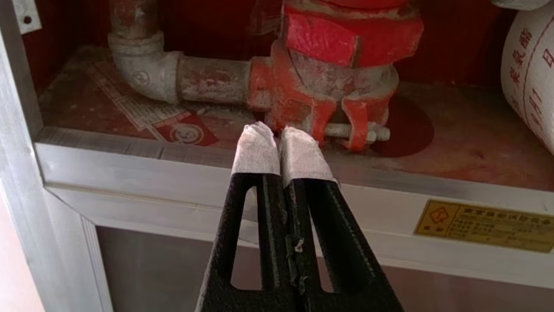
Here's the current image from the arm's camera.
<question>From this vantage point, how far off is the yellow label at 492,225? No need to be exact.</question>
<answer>13 inches.</answer>
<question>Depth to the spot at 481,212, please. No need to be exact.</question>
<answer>13 inches.</answer>
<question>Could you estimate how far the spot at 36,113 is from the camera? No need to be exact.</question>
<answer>13 inches.</answer>
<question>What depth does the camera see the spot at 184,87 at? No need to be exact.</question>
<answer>14 inches.</answer>
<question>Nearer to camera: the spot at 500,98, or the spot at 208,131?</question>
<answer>The spot at 208,131.</answer>
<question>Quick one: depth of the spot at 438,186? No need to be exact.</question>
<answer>13 inches.</answer>
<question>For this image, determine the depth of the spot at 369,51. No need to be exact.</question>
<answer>12 inches.</answer>
